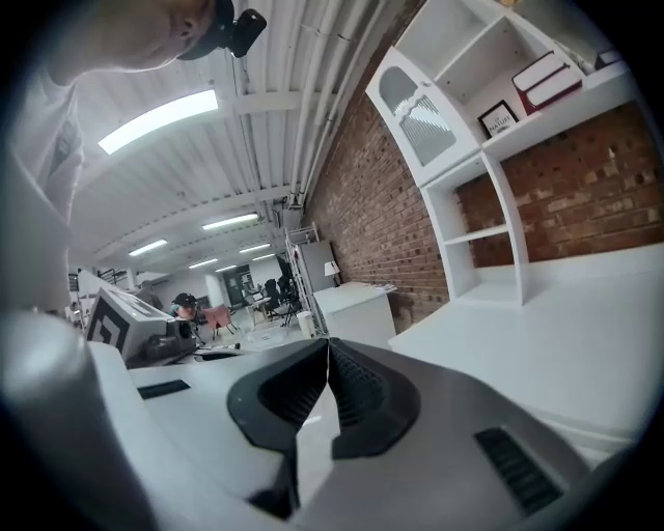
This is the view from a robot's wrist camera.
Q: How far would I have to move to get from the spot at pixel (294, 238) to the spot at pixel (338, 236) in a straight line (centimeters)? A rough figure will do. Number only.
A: 119
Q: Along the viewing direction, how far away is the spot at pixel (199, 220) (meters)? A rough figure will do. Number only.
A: 2.64
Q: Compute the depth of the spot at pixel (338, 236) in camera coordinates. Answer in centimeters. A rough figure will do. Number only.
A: 235
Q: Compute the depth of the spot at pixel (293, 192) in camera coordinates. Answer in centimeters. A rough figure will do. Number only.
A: 268
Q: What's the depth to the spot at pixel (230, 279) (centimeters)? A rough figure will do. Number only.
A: 442
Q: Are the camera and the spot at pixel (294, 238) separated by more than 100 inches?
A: yep
